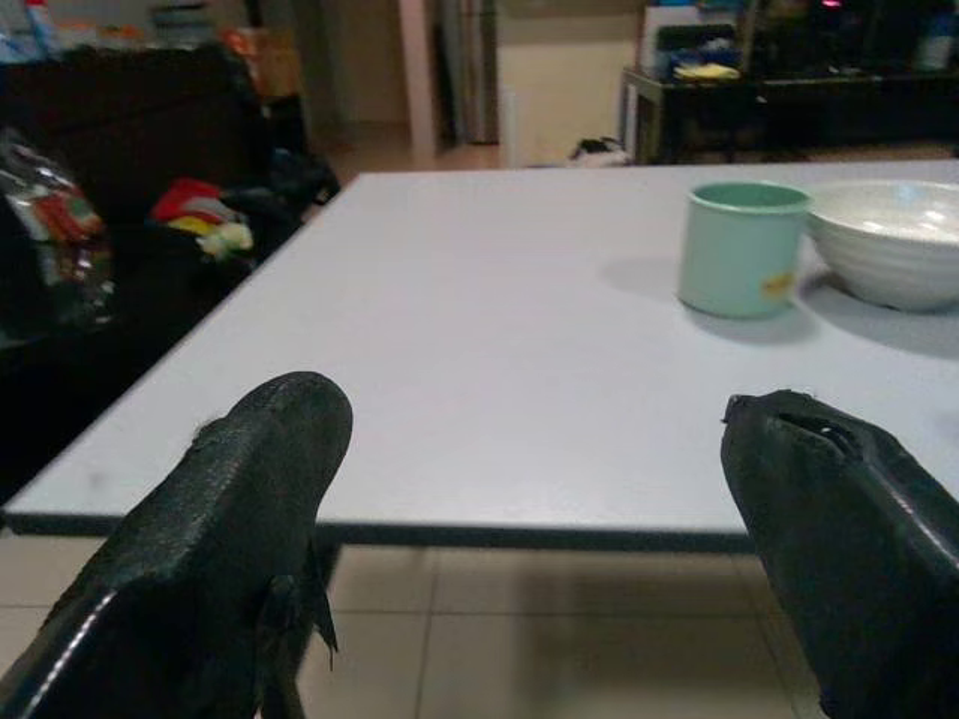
Planning a pinch grasp on the mug: how wide is it? Tell me briefly.
Answer: Approximately 7.5 cm.
